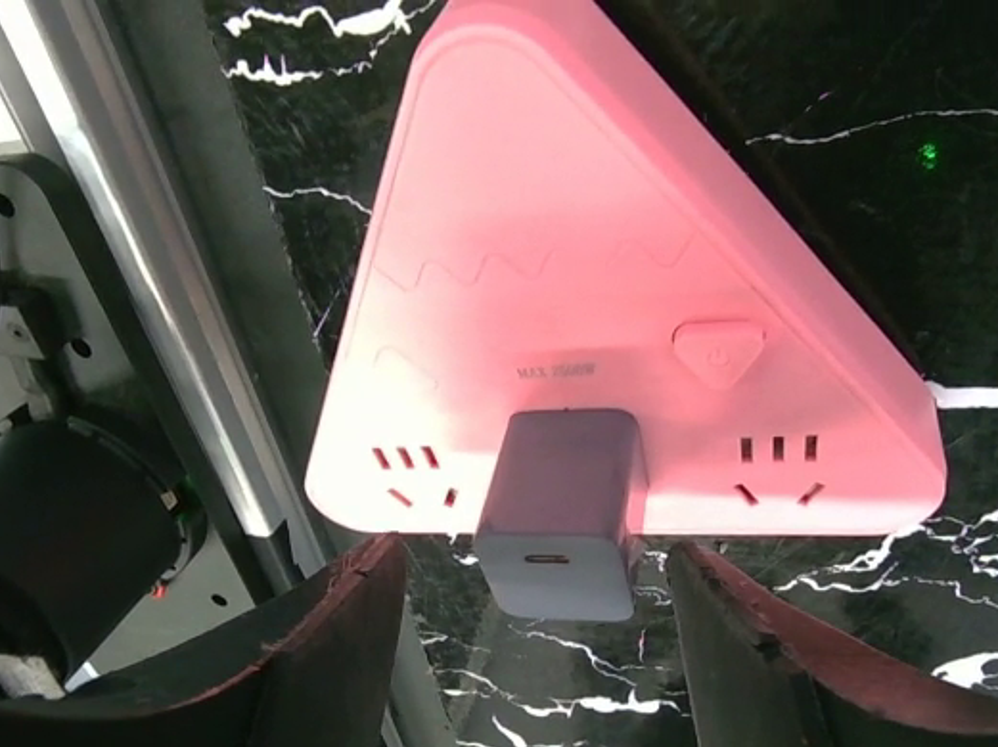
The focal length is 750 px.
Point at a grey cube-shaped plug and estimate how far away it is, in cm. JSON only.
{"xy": [567, 493], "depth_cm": 14.0}
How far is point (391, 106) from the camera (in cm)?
16.2
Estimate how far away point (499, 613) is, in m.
0.254
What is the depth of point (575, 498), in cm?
13.9
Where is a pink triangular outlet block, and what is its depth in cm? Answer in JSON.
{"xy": [571, 253], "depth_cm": 12.8}
